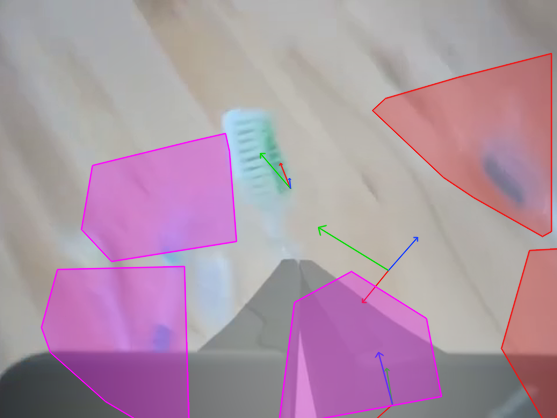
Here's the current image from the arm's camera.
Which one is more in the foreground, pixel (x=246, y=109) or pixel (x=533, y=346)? Pixel (x=533, y=346).
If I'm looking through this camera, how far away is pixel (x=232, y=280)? 7.5 inches.
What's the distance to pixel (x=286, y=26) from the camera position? 7.1 inches.
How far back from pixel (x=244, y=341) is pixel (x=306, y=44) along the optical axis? 4.5 inches.
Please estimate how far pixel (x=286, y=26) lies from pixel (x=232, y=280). 5.0 inches.
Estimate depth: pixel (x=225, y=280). 7.5 inches.
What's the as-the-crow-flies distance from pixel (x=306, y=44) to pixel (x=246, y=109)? 1.6 inches.
